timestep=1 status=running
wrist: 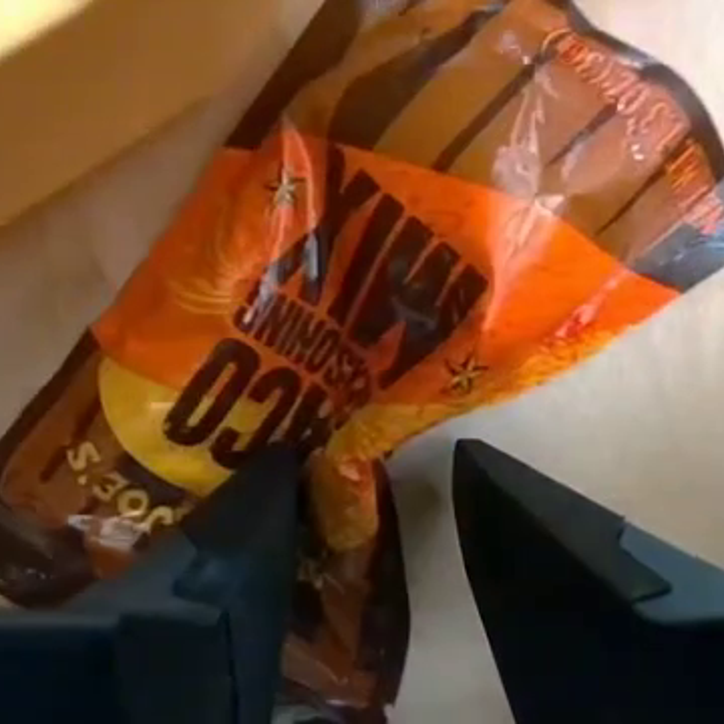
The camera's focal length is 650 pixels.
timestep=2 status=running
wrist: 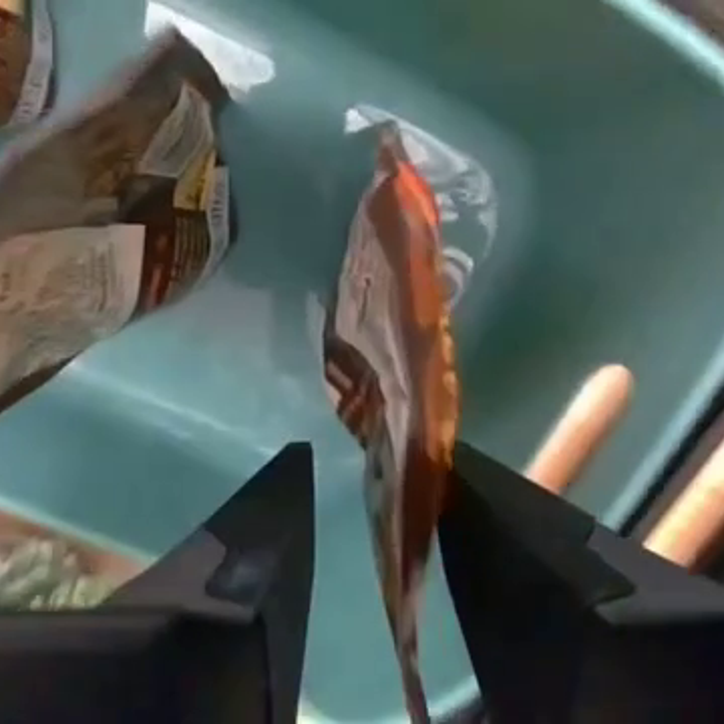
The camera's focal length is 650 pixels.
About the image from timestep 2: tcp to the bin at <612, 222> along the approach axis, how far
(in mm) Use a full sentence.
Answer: Looking down the gripper's axis, the fingertips are behind the bin at <612, 222> by 50 mm.
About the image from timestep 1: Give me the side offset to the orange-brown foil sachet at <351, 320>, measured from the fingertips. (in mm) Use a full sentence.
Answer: Measured sideways from the fingers, the position of the orange-brown foil sachet at <351, 320> is 4 mm left.
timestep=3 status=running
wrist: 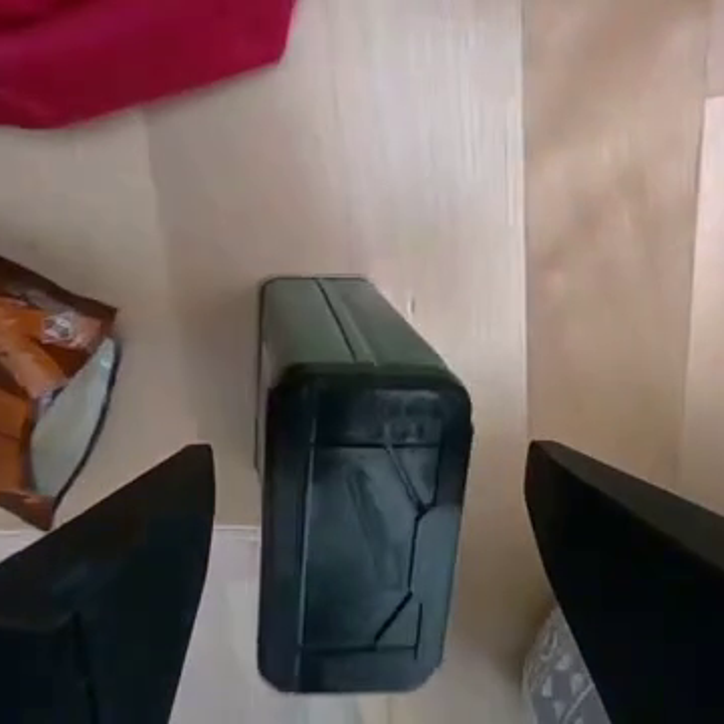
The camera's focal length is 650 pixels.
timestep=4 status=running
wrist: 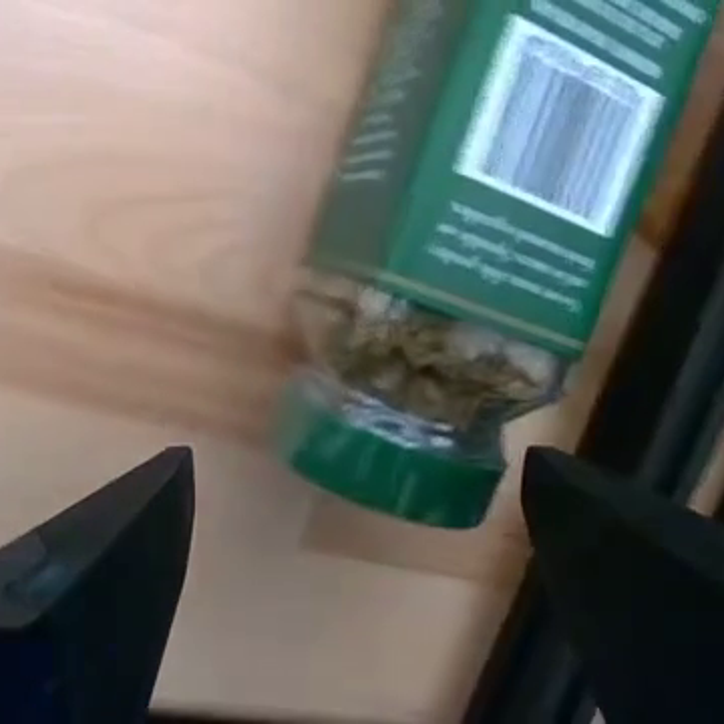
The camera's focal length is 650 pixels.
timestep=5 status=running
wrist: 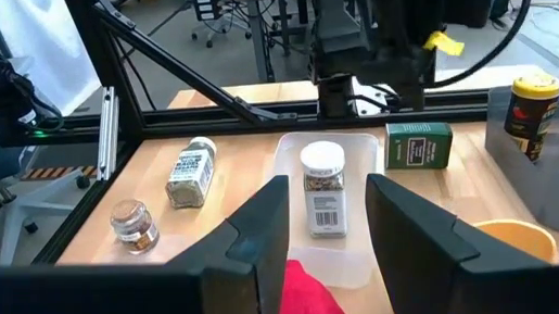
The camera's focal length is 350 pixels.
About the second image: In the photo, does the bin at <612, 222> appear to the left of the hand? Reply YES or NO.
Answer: NO.
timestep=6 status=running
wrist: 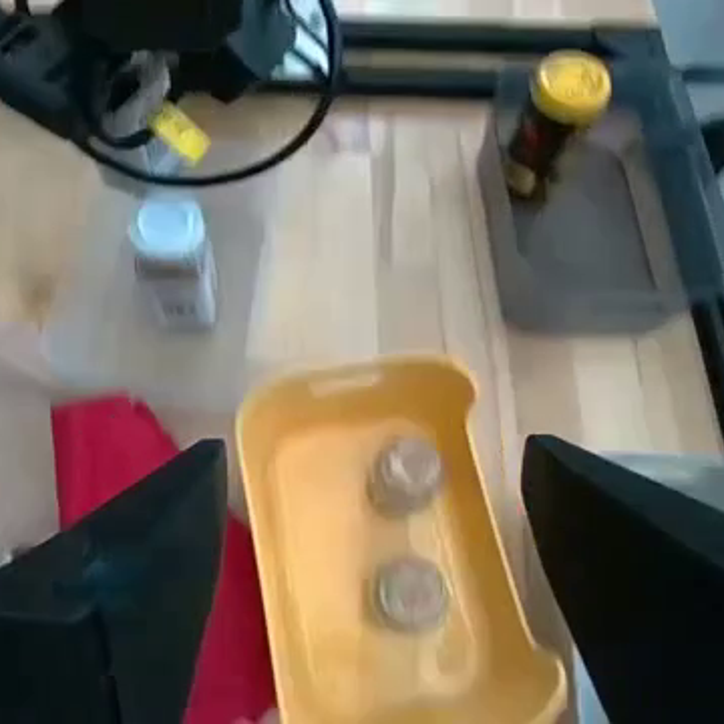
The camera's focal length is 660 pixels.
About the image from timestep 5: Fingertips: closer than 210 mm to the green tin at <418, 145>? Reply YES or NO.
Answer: NO.
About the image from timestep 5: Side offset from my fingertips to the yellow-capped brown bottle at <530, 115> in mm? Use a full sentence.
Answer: The lateral shift required before the jaws line up with the yellow-capped brown bottle at <530, 115> is 282 mm right.
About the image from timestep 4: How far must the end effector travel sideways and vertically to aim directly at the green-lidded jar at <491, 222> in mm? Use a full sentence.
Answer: In the plane at right angles to the fingers, the tool must move to align with the green-lidded jar at <491, 222> by 17 mm right and 41 mm up.
